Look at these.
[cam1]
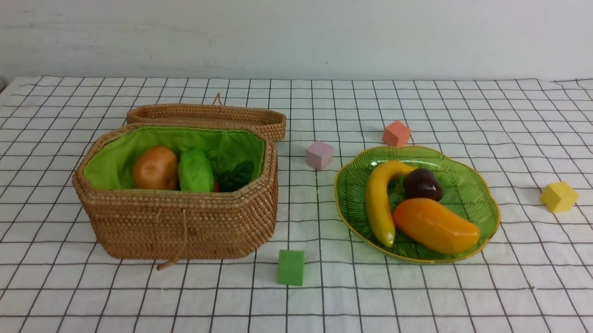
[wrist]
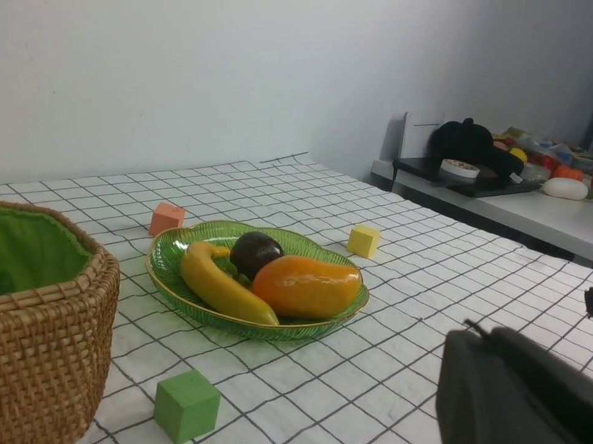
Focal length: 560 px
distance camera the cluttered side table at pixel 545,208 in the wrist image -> around 1.464 m
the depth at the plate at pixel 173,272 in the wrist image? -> around 0.630 m
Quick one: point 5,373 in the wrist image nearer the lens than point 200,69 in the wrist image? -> yes
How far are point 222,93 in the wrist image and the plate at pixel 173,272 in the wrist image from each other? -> around 0.546 m
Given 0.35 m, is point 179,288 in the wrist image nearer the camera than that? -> no
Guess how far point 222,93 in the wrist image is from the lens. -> around 1.082 m
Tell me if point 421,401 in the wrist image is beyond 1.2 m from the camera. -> no
